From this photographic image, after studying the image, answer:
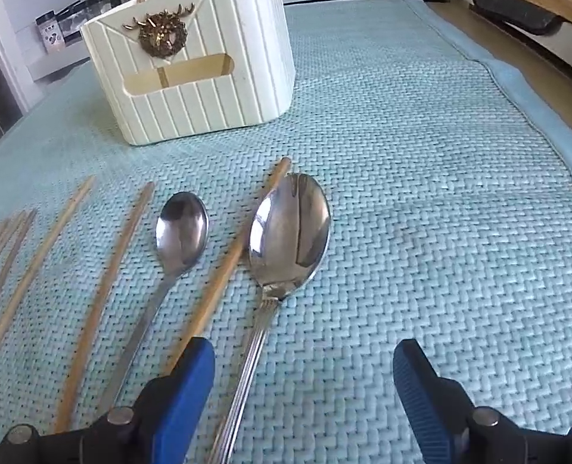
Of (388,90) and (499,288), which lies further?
(388,90)

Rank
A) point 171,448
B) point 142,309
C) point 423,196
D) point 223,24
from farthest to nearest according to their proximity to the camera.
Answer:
point 223,24
point 423,196
point 142,309
point 171,448

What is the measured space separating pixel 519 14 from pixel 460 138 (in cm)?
32.0

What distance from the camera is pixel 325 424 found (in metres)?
0.12

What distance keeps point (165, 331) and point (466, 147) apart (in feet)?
0.73

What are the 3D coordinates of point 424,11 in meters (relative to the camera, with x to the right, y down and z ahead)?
(0.235, -0.389, 0.521)

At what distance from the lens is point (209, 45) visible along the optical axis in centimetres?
24.3

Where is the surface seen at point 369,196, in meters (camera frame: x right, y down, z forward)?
(0.049, -0.021, 0.212)

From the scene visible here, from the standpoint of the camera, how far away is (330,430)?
0.12 m

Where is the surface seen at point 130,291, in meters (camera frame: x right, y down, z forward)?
(-0.087, 0.033, 0.191)

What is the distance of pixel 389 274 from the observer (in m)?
0.17

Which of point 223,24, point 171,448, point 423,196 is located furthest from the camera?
point 223,24

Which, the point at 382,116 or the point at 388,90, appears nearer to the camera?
the point at 382,116

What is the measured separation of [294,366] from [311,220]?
0.232 feet

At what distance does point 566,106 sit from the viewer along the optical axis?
0.849 ft

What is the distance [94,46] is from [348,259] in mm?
258

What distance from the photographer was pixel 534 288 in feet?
0.48

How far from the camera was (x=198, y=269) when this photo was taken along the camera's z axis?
0.20m

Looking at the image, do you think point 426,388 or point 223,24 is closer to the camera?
point 426,388

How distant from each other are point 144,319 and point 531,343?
0.607 ft

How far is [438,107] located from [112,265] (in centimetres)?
27.5

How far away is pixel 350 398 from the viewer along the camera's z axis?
0.13 meters

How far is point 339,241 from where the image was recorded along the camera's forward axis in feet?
0.62
